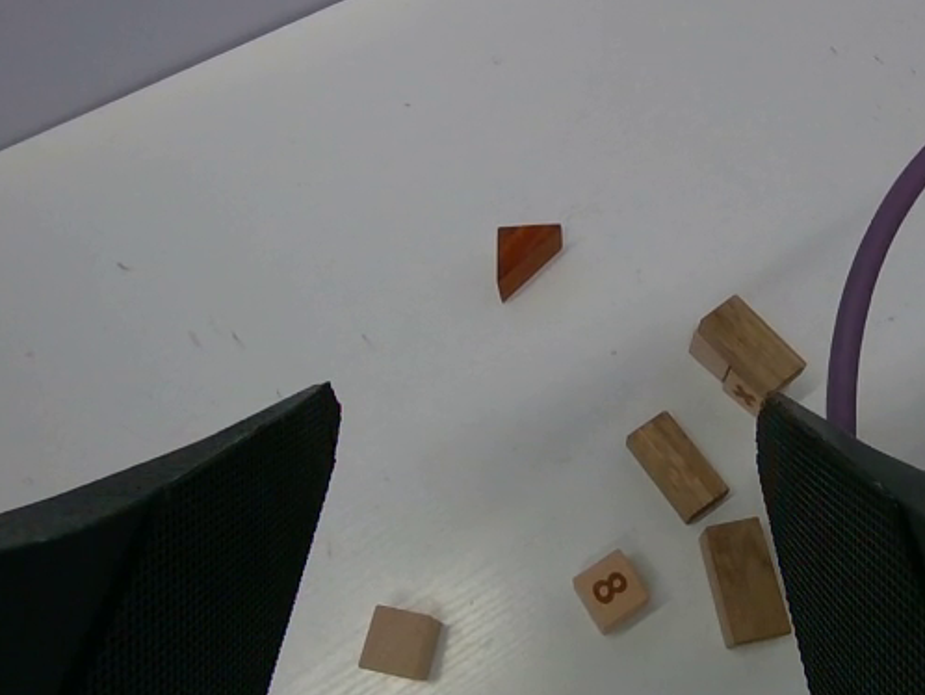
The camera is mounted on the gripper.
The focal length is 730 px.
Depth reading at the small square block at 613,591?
37.3 cm

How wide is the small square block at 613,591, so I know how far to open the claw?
3.1 cm

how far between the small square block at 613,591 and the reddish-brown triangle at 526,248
21.9 cm

